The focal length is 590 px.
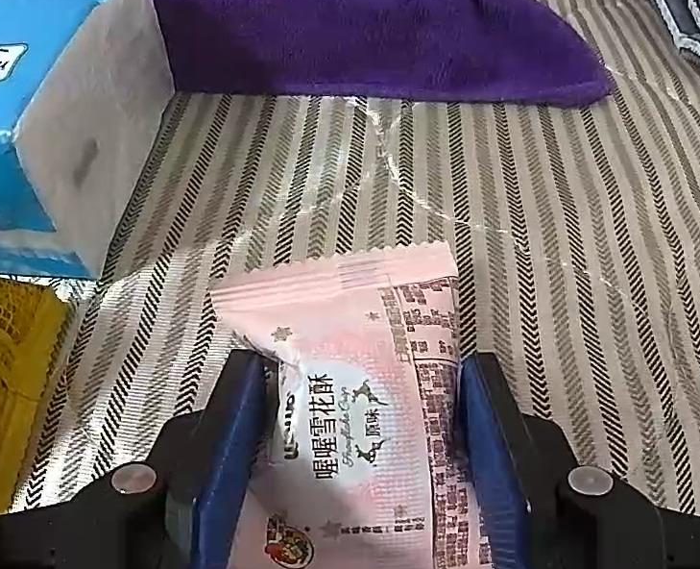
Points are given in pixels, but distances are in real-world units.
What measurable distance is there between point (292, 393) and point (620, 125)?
0.149m

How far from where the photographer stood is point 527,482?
0.260 feet

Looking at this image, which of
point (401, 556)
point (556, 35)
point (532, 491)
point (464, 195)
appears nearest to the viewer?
point (532, 491)

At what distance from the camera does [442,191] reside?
167 millimetres

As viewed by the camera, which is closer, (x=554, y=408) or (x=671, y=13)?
(x=554, y=408)

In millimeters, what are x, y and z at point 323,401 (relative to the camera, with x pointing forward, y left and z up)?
(107, 5, -21)

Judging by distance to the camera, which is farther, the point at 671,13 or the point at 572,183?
the point at 671,13

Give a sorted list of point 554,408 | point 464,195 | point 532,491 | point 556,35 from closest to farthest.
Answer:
point 532,491, point 554,408, point 464,195, point 556,35

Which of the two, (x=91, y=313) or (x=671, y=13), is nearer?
(x=91, y=313)

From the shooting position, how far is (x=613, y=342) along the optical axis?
136mm

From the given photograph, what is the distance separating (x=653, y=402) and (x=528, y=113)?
4.21 inches

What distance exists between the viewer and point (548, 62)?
0.187 m

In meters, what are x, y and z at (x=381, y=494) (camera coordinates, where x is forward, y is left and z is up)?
(0.102, -0.005, -0.038)

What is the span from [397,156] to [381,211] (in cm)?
2.4

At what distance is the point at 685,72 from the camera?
206 mm

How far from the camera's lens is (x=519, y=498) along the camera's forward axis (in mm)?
77

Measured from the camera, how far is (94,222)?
0.474ft

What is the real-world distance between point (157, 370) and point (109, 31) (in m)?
0.090

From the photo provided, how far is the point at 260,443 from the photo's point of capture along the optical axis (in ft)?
0.345

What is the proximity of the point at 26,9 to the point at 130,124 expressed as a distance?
0.047 metres

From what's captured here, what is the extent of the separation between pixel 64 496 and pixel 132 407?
0.088 ft

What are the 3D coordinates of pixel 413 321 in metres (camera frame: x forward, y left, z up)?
(0.115, -0.012, -0.007)

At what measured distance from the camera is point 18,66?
115mm
